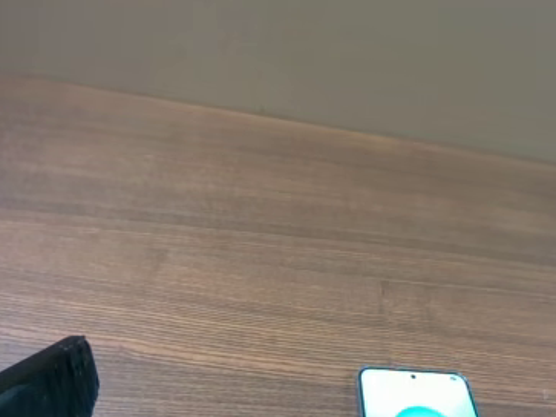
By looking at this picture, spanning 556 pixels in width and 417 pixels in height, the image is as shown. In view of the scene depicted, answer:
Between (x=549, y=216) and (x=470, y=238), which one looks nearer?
(x=470, y=238)

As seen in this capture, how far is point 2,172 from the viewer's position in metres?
0.44

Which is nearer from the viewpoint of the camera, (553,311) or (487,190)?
(553,311)

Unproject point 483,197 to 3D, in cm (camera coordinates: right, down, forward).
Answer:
(22.2, -1.2, 51.4)

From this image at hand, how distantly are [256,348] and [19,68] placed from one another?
0.48m

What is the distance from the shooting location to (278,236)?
41.2cm

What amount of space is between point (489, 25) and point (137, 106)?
1.351 feet

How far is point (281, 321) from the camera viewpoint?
1.103 ft

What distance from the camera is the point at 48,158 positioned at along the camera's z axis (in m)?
0.47

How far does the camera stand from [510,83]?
1.846 ft

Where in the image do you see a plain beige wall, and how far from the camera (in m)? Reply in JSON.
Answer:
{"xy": [340, 2], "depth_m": 0.533}

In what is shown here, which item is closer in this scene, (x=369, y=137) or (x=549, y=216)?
(x=549, y=216)

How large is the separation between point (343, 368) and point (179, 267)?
0.14 meters

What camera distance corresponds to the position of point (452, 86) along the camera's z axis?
572mm

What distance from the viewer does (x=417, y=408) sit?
0.28 metres

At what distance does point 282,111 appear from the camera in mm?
610

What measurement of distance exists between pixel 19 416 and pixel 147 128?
0.49m

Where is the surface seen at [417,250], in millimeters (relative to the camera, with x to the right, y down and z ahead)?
(121, 36, 420)
